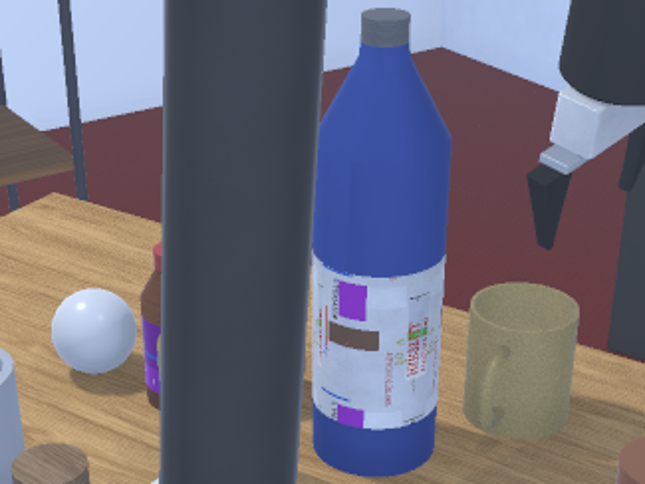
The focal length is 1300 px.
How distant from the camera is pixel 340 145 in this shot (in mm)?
808

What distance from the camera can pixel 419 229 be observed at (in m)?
0.824

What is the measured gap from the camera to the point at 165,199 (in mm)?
538

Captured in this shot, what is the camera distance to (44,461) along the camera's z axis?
2.607ft

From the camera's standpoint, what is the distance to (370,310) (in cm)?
84.1

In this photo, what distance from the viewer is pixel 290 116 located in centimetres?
51.1

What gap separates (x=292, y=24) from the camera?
19.62 inches
